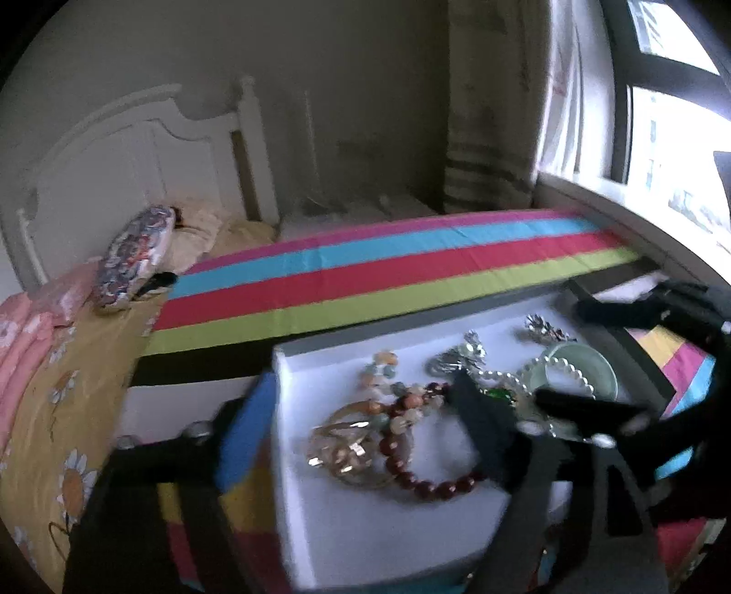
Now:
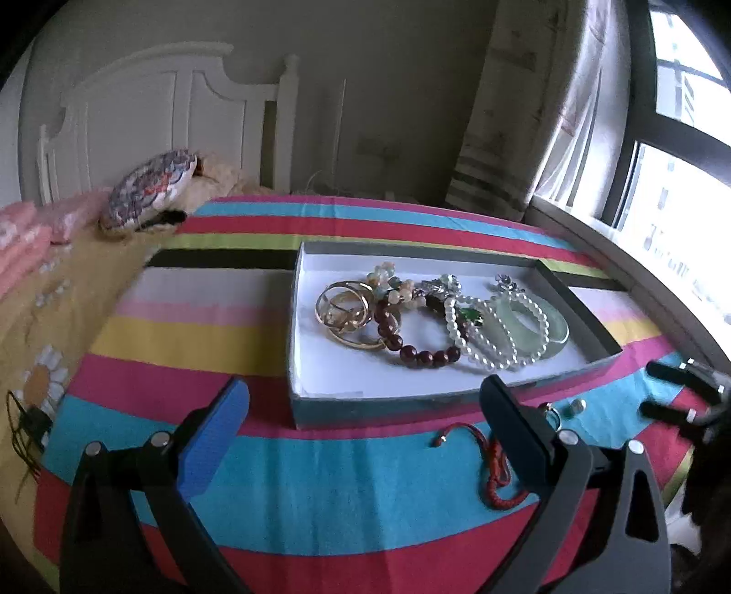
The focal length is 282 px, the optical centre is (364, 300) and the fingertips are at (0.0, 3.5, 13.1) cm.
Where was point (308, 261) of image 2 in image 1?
[290, 363]
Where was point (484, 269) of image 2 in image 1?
[509, 311]
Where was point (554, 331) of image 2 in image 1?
[602, 388]
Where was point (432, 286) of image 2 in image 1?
[449, 364]
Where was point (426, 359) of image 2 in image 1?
[447, 493]
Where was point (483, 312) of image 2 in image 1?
[515, 391]
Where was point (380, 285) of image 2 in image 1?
[382, 390]
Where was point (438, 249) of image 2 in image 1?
[448, 303]
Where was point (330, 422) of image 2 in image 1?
out of view
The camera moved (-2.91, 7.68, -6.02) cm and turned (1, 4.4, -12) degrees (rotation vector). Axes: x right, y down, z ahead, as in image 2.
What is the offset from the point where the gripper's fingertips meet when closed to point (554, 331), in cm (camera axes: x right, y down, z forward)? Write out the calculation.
In image 1: (602, 388)
Lens distortion: too large to triangulate
Depth by eye ~ 22.3 cm
Right of the camera ~ 18.1 cm
Down from the camera ~ 3.0 cm
From the fingertips = (right, down, depth) - fingertips = (18.1, 3.0, 22.3) - (0.0, 3.5, 13.1) = (18.1, -0.5, 9.2) cm
Would the fingertips close on that exact spot? no
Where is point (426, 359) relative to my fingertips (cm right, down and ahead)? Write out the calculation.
In image 1: (447, 493)
Lens distortion: too large to triangulate
Depth by eye ~ 18.7 cm
Right of the camera ~ 4.2 cm
Down from the camera ~ 4.1 cm
From the fingertips = (right, down, depth) - fingertips = (4.2, 4.1, 18.7) - (0.0, 3.5, 13.1) = (4.2, 0.6, 5.6) cm
Would the fingertips close on that exact spot? no
